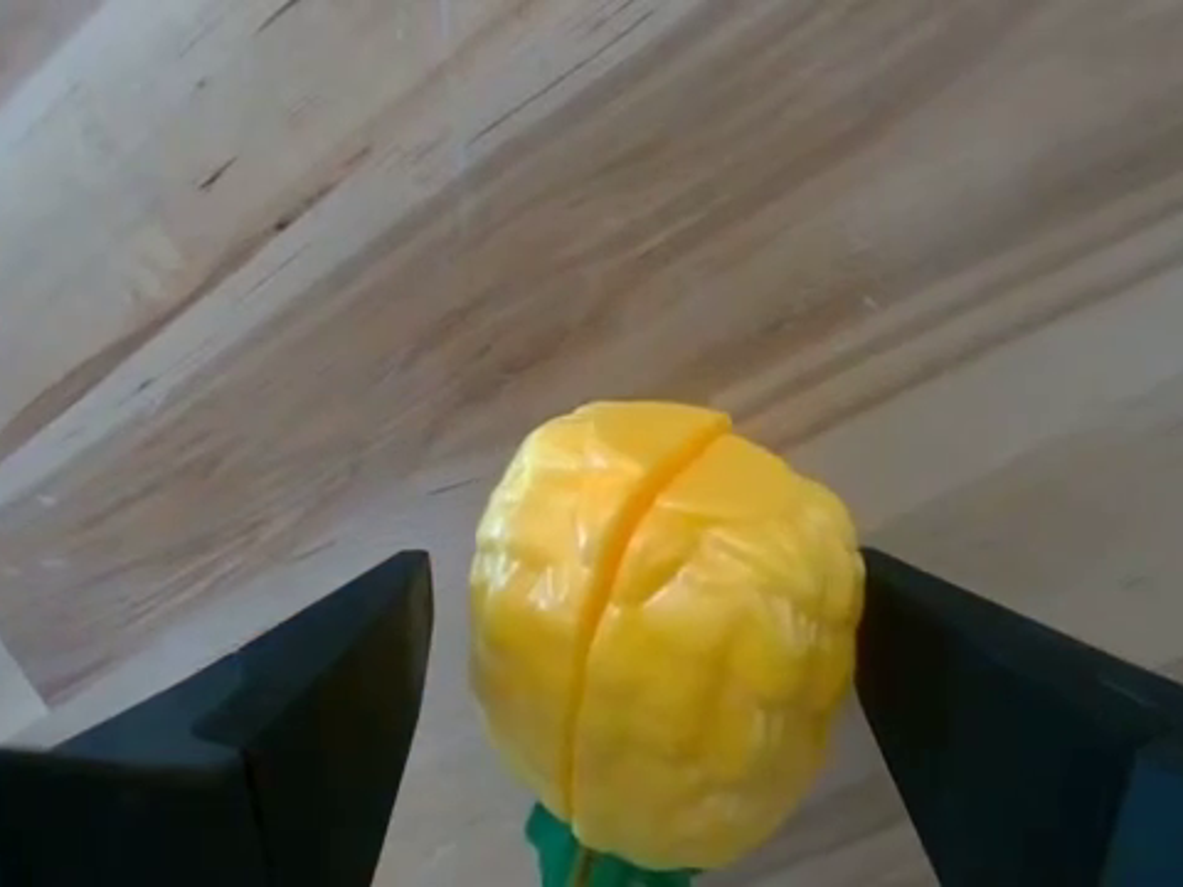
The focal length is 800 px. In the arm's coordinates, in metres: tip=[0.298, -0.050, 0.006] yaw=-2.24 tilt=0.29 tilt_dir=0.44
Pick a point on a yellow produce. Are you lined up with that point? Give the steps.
Yellow produce: at (666, 627)
Going straight down, the gripper lands at: (642, 582)
Error right in the picture ≈ 0.007 m
Error up in the picture ≈ 0.008 m (measured in the arm's xy plane; from this camera angle, the point appears below the landing spot)
Picture right, in the arm's axes = (cos(yaw), sin(yaw)) = (cos(-2.24), sin(-2.24)) = (-0.620, -0.784)
Picture up, in the arm's axes = (-sin(yaw), cos(yaw)) = (0.784, -0.620)
Move = error right × picture right + error up × picture up = 0.007 × (-0.620, -0.784) + 0.008 × (0.784, -0.620) = (0.002, -0.010) m
Goal = tip + move = (0.298, -0.050) + (0.002, -0.010) = (0.300, -0.060) m
Distance to move = √(0.002² + (-0.010)²) = 0.010 m
Lined up (within 0.02 m)? 0.010 < 0.02, so yes
